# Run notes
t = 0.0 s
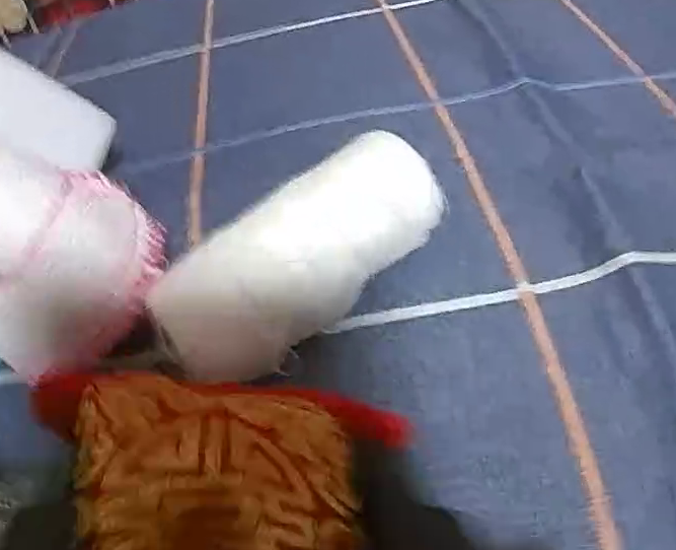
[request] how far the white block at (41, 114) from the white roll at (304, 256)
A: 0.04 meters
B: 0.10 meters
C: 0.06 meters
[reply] B
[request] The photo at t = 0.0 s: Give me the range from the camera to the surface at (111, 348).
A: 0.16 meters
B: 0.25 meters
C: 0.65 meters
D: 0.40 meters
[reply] A
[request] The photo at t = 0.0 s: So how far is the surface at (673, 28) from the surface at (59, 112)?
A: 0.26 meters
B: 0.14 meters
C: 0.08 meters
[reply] A
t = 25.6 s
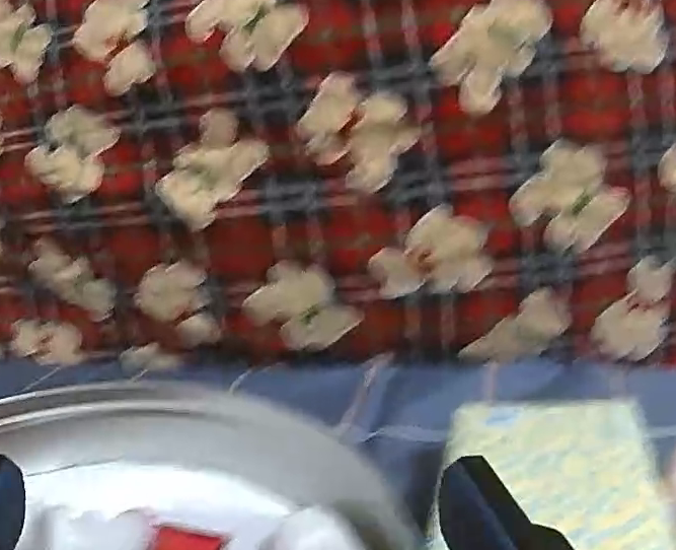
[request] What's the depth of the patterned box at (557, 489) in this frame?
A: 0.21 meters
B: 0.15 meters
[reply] A
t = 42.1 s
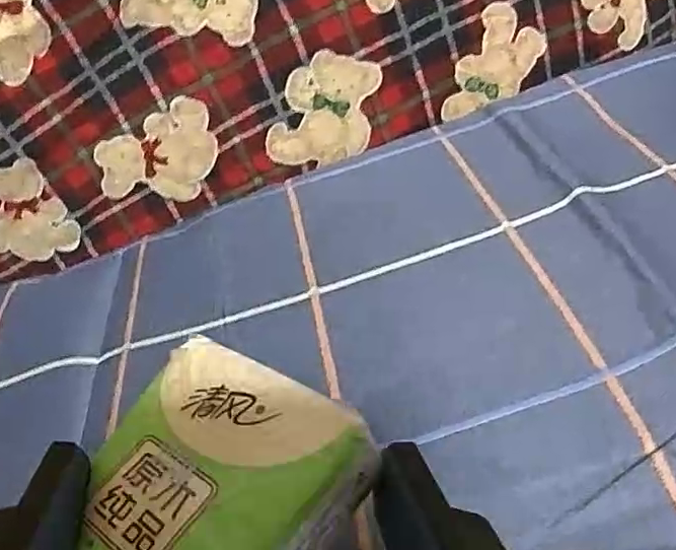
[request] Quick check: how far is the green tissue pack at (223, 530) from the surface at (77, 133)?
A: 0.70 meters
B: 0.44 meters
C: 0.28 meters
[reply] C
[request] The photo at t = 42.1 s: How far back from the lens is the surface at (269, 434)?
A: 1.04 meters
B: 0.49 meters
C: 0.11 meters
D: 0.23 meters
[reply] C
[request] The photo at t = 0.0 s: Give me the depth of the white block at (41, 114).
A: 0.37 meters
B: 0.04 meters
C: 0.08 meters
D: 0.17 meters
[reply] D
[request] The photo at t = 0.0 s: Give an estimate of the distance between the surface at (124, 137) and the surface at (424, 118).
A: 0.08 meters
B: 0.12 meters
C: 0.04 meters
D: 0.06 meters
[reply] B
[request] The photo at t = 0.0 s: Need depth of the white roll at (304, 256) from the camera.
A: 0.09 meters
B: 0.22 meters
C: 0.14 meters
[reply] C
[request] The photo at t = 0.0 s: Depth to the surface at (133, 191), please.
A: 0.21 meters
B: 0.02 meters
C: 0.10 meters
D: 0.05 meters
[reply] A
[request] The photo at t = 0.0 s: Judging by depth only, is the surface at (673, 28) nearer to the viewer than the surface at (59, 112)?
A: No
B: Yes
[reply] A
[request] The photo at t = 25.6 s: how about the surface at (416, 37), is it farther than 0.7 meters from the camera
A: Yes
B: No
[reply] B
